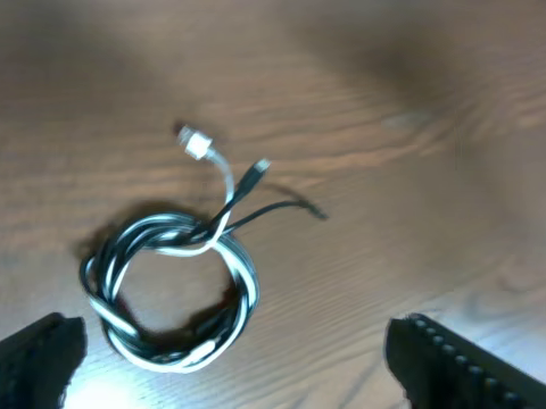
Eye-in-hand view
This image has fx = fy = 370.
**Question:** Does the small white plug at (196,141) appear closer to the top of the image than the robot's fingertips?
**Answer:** Yep

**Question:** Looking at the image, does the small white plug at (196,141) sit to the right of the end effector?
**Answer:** Nope

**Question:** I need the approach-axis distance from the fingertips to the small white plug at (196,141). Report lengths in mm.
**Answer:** 224 millimeters

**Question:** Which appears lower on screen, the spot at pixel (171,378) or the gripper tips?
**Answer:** The spot at pixel (171,378)

